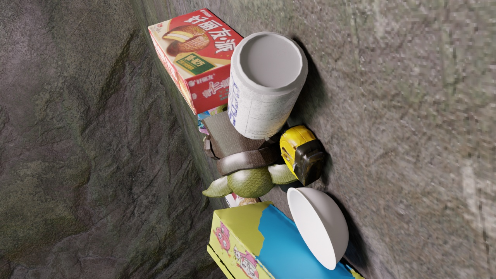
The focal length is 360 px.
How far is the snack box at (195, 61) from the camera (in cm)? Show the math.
Edge pixels: (187, 13), (222, 104)
Real size ≈ 15.4 cm
Apparent size = sqrt((222 - 187)^2 + (104 - 13)^2) = 97 px
Depth = focal length * real size / apparent size = 360 * 15.4 / 97 = 57.2 cm
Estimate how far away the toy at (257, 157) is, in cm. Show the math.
Edge pixels: (210, 184), (301, 184)
Real size ≈ 13.4 cm
Apparent size = 301 - 210 = 91 px
Depth = focal length * real size / apparent size = 360 * 13.4 / 91 = 53.0 cm
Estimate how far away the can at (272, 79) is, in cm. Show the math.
Edge pixels: (266, 31), (266, 138)
Real size ≈ 12.4 cm
Apparent size = 138 - 31 = 107 px
Depth = focal length * real size / apparent size = 360 * 12.4 / 107 = 41.7 cm
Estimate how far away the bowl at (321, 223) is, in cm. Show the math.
Edge pixels: (292, 187), (333, 269)
Real size ≈ 11.6 cm
Apparent size = sqrt((333 - 292)^2 + (269 - 187)^2) = 92 px
Depth = focal length * real size / apparent size = 360 * 11.6 / 92 = 45.4 cm
